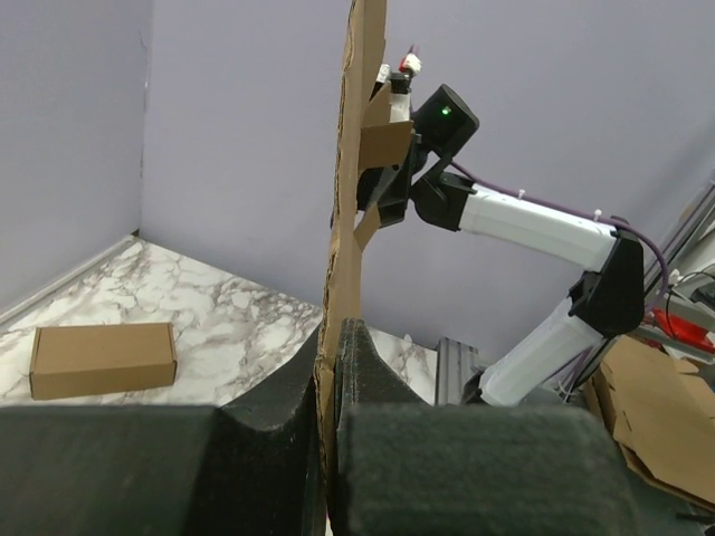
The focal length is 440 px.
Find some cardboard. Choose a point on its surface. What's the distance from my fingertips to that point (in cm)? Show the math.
Where the fingertips would meet: at (340, 328), depth ≈ 14.9 cm
Cardboard: at (78, 360), depth ≈ 61.0 cm
Forward = object depth - fingertip depth = 61.0 - 14.9 = 46.1 cm
Right of the fingertips ≈ -39.1 cm
Down from the fingertips ≈ 10.3 cm
Total distance = √(forward² + right² + down²) = √(46.1² + (-39.1)² + 10.3²) = 61.3 cm
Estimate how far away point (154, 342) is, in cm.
67.8
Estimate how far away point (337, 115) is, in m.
0.809
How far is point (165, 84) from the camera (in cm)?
84.5
